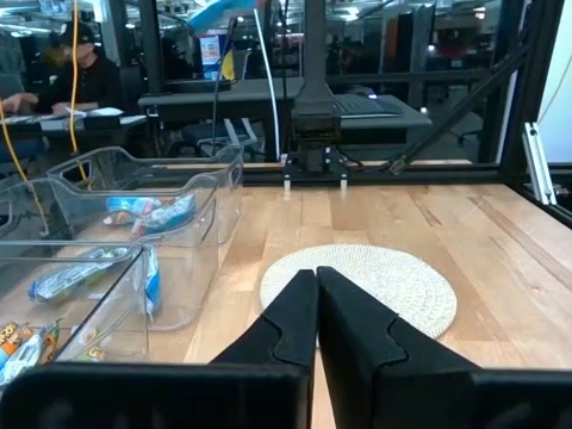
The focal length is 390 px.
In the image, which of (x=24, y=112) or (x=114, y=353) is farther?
(x=24, y=112)

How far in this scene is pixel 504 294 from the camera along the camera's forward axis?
16.24 inches

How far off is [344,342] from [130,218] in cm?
57.7

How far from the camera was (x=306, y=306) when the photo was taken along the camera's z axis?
0.080 metres

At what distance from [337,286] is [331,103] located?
63.9 centimetres

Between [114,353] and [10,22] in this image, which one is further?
[10,22]

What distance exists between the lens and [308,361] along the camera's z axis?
0.059 meters

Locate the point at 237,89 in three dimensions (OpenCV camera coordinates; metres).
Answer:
(-0.141, -0.361, 1.115)

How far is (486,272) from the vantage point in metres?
0.453

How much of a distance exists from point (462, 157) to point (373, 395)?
0.849 meters

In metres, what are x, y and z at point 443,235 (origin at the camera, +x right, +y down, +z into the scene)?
(0.219, 0.029, 0.546)

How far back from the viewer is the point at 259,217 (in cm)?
62.4

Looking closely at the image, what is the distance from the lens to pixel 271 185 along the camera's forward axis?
77.6cm

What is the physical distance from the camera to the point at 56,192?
511 mm

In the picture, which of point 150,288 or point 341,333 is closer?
point 341,333

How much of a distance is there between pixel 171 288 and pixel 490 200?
552 millimetres

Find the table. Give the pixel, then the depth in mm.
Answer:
(514, 286), 426 mm

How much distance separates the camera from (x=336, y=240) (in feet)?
1.780
